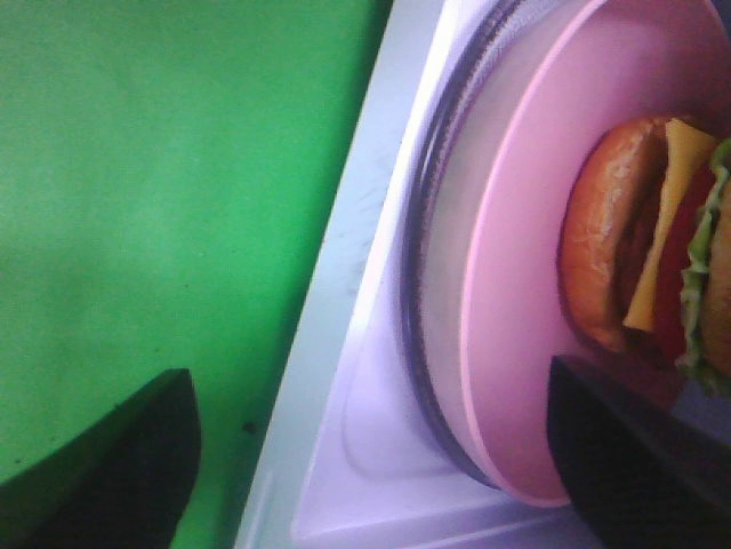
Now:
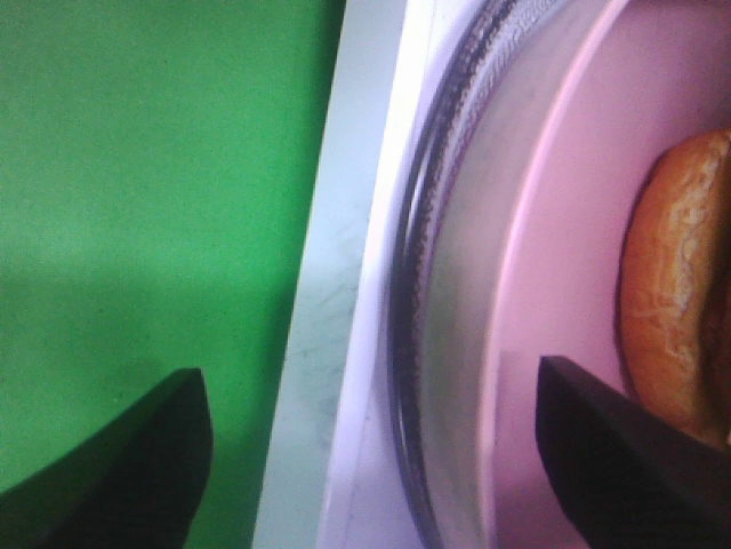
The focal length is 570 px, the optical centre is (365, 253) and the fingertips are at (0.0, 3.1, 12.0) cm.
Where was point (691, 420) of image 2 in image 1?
[603, 318]
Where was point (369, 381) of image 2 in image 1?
[389, 248]
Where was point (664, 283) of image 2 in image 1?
[595, 217]
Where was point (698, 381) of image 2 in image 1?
[611, 289]
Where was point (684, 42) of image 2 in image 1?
[635, 50]
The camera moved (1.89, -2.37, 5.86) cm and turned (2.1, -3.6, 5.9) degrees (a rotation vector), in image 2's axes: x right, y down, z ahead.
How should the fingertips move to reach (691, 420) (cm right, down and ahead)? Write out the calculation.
In image 1: (603, 318)
Lens distortion: small
With the camera's turn undone = (603, 318) rotated by (-2.1, 3.6, -5.9) degrees = (654, 314)
Shift in y = 314 - 420 = -106 px
Pixels from centre = 314 - 253 = 61 px
Depth = (focal length * move down - pixels from centre * move ahead) / shift = (570 * (-2.37) - 61 * 5.86) / (-106) = (-1350.9 - 357.46) / (-106) = -1708.36 / (-106) = 16.1 cm
Right of the camera ≈ 9.1 cm
Down from the camera ≈ 4.6 cm
Offset = (right, down, depth) - fingertips = (9.1, 4.6, 16.1) - (0.0, 3.1, 12.0) = (9.1, 1.5, 4.1) cm
If I closed now, would that point be between the fingertips? no
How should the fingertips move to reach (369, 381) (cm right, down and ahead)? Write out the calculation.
In image 1: (389, 248)
Lens distortion: small
With the camera's turn undone = (389, 248) rotated by (-2.1, 3.6, -5.9) degrees = (425, 265)
Shift in y = 265 - 381 = -116 px
Pixels from centre = 265 - 253 = 12 px
Depth = (focal length * move down - pixels from centre * move ahead) / shift = (570 * (-2.37) - 12 * 5.86) / (-116) = (-1350.9 - 70.32) / (-116) = -1421.22 / (-116) = 12.3 cm
Right of the camera = (x - centre x) * depth / focal length = (369 - 365) * 12.3 / 570 = 0.1 cm
Down from the camera = (y - centre y) * depth / focal length = (381 - 253) * 12.3 / 570 = 2.8 cm
Offset = (right, down, depth) - fingertips = (0.1, 2.8, 12.3) - (0.0, 3.1, 12.0) = (0.1, -0.3, 0.3) cm
If I closed now, would that point be between the fingertips? yes
